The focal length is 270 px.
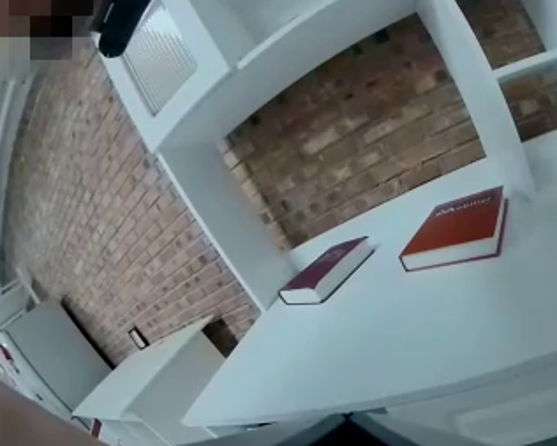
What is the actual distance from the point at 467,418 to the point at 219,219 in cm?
70.3

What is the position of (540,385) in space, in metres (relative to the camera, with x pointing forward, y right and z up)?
(0.127, 0.225, -0.134)

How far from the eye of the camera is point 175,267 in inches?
48.92

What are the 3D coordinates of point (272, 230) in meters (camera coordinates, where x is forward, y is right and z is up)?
(0.972, -0.023, -0.025)

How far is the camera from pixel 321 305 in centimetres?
51.2

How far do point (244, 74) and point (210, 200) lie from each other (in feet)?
1.09

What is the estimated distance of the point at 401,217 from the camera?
0.67m

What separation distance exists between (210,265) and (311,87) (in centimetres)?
78.6

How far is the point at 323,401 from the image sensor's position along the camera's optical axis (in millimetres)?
261

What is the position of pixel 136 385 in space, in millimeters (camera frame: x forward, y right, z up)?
(897, -596, -594)

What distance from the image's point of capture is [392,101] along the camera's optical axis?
27.04 inches

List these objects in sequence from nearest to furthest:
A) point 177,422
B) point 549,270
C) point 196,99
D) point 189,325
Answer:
point 549,270 → point 196,99 → point 177,422 → point 189,325

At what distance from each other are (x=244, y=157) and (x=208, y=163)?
148 millimetres

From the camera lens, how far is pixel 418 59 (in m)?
0.62

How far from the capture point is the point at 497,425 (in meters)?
0.15

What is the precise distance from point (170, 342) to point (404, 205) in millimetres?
1208

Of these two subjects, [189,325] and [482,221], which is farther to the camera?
[189,325]

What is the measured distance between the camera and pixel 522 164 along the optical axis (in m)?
0.35

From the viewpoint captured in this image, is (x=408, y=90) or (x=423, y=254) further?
(x=408, y=90)

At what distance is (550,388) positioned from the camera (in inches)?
4.76

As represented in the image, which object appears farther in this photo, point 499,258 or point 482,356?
point 499,258

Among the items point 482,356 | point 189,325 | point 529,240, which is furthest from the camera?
point 189,325

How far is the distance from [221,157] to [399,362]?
796mm
